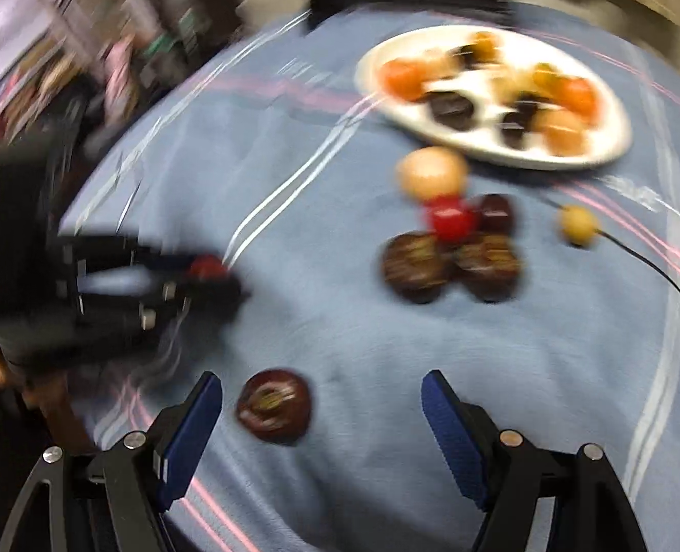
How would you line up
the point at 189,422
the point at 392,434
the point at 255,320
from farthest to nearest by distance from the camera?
1. the point at 255,320
2. the point at 392,434
3. the point at 189,422

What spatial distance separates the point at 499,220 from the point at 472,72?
0.693 feet

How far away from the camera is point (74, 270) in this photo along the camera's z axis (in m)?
0.138

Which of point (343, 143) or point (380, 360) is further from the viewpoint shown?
point (343, 143)

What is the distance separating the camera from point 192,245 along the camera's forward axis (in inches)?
9.52

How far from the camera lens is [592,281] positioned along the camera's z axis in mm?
151

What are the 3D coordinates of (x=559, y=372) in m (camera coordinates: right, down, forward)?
(0.120, 0.050, 0.135)

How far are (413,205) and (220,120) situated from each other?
0.868ft

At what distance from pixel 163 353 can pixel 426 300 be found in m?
0.185

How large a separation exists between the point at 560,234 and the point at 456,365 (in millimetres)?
116

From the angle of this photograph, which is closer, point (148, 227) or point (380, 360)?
point (380, 360)

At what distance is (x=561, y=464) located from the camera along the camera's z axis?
61 millimetres

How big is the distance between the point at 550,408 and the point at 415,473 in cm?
8.0

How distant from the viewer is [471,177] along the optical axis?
20.8cm

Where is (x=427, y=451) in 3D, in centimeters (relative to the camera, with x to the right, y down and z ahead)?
(4.5, 8.8, 13.6)

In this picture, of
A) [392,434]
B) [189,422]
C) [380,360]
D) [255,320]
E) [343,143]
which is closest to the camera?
[189,422]

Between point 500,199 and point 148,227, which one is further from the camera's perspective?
point 148,227

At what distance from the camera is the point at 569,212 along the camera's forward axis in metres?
0.161

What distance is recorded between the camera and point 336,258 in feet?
0.670

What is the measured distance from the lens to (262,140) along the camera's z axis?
11.13 inches

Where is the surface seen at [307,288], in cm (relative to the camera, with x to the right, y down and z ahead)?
(-2.0, 0.8, 19.8)

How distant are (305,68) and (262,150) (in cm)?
16.1

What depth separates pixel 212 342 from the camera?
194mm
